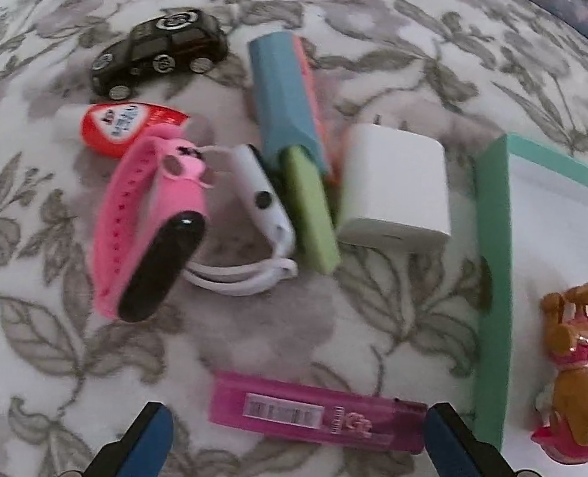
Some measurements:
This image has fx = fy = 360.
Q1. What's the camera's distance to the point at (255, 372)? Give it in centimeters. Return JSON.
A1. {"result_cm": 12.3}

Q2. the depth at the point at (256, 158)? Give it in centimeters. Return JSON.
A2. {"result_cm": 11.6}

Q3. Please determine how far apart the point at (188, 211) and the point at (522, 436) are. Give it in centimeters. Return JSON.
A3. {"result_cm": 16.4}

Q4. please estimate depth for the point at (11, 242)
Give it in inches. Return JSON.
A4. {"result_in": 5.2}

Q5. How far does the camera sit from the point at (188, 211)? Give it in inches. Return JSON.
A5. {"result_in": 3.9}

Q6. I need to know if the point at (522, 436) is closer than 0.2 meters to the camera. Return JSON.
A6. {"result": true}

